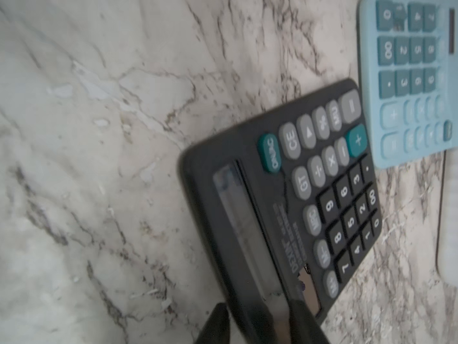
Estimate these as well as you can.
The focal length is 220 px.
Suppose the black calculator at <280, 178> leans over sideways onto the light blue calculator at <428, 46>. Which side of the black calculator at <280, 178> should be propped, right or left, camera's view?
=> right
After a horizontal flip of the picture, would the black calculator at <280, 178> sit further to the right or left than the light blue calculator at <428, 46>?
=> right
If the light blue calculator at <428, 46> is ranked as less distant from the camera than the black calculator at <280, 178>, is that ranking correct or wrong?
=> wrong
